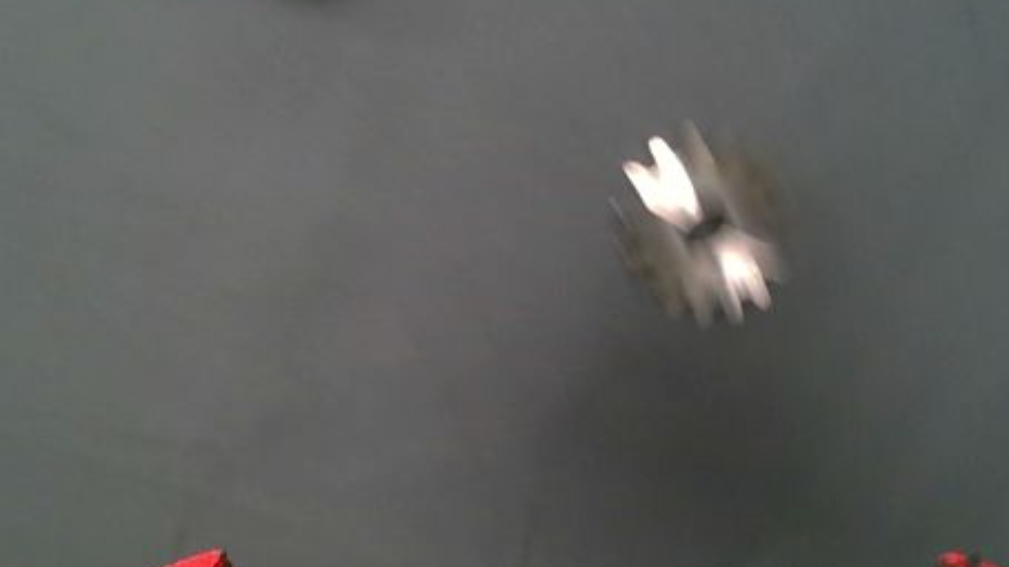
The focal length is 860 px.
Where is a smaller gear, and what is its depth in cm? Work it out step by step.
Location: (698, 239)
Endpoints: (680, 147), (716, 317)
Span in pixels = sqrt((716 - 680)^2 + (317 - 147)^2) = 174 px
Actual span: about 5.7 cm
Depth = focal length * actual span / span in pixels = 860 * 5.7 / 174 = 28.2 cm
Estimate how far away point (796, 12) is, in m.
0.255
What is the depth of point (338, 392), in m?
0.288
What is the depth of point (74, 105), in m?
0.260
